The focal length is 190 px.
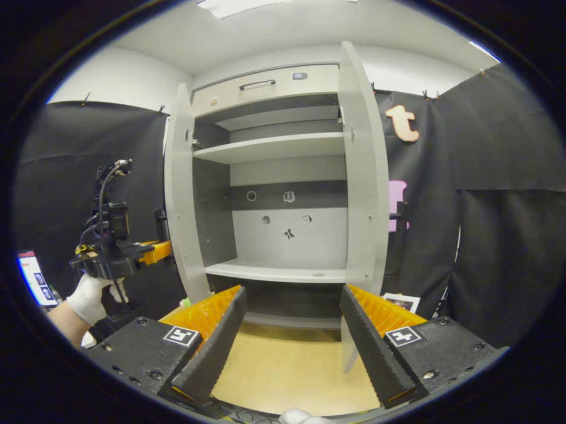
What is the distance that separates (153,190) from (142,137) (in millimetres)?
382

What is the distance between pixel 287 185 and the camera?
0.837m

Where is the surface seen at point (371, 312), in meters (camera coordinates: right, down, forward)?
(0.058, 0.076, 0.099)

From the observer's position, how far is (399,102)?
0.840 metres

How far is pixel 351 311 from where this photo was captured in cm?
11.2

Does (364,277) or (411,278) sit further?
(411,278)

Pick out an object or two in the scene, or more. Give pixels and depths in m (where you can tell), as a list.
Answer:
- shoe cabinet [279, 235]: 0.886 m
- floor [285, 371]

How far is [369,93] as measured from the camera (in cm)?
18.2

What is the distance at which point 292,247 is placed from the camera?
88.2 centimetres

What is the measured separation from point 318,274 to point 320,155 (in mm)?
548

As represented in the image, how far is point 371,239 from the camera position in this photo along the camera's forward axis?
9.23 inches

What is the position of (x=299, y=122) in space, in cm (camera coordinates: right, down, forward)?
(6.9, -44.8, 74.3)

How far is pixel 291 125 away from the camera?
2.469 feet

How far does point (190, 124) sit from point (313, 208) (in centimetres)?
62.9

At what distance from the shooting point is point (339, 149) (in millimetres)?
622

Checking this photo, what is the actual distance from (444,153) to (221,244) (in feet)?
4.561

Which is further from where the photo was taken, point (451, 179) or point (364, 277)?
point (451, 179)

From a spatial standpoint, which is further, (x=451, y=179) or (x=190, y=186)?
(x=451, y=179)
